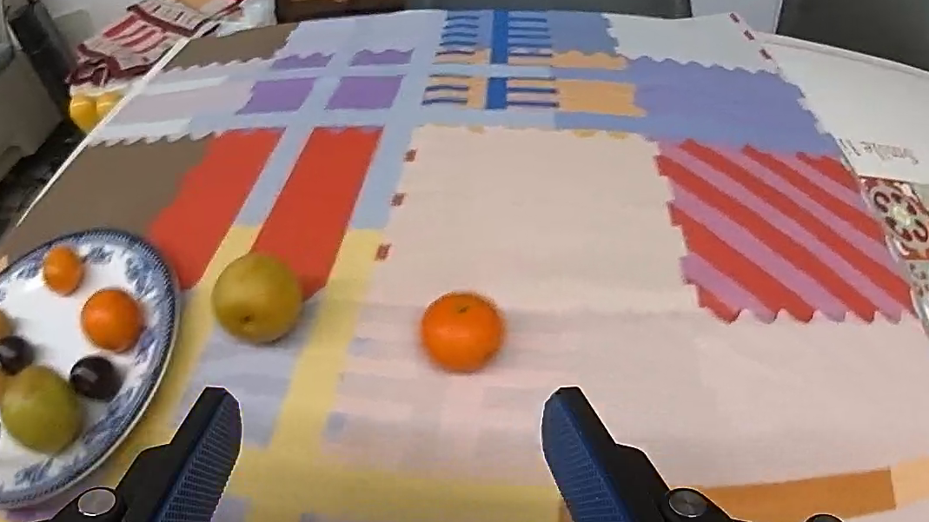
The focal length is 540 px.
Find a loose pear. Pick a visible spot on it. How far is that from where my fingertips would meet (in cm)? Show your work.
Where the fingertips would meet: at (396, 398), depth ~ 12.9 cm
Loose pear: at (258, 299), depth ~ 26.8 cm
Ahead = object depth - fingertip depth = 26.8 - 12.9 = 13.9 cm
Right of the fingertips ~ -6.9 cm
Down from the fingertips ~ -1.2 cm
Distance = sqrt(ahead**2 + right**2 + down**2) = sqrt(13.9**2 + (-6.9)**2 + (-1.2)**2) = 15.6 cm
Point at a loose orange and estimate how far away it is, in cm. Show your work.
Pixel: (462, 332)
Edge pixels: (418, 333), (507, 333)
Span in the image = 507 - 418 = 89 px
True span ~ 4.3 cm
Depth = focal length * true span / span in the image = 540 * 4.3 / 89 = 26.1 cm
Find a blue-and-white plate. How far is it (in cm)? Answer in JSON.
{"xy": [162, 290], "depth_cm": 31.6}
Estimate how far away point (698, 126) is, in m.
0.39
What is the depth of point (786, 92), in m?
0.42
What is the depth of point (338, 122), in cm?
44.9
